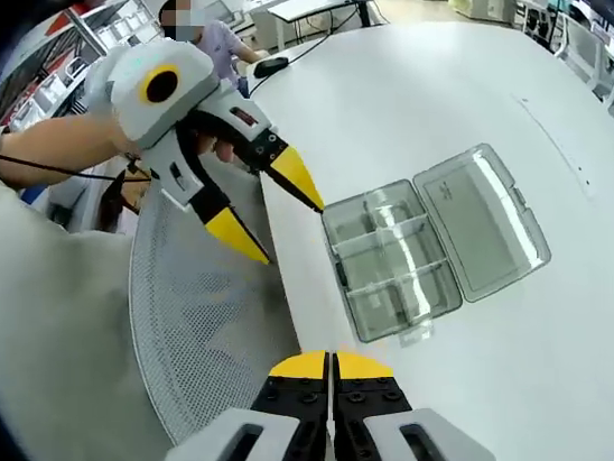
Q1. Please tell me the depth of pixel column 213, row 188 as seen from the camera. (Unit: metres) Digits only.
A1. 0.151

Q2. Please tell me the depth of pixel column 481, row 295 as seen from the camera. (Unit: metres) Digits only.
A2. 0.188

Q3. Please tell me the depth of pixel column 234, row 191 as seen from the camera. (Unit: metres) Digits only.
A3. 0.354

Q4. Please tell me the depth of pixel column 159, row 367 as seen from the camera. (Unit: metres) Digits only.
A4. 0.173

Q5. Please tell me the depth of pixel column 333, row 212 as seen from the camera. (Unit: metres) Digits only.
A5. 0.289

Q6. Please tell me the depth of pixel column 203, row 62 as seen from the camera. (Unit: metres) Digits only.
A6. 0.116

